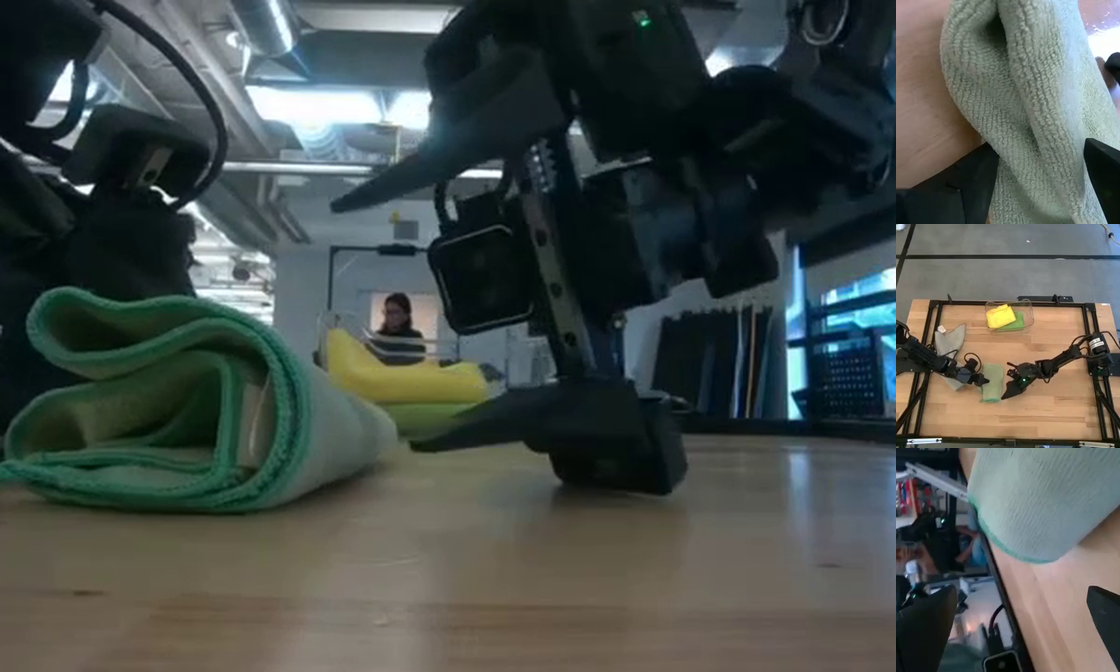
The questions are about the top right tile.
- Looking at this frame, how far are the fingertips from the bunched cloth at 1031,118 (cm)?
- About 2.8cm.
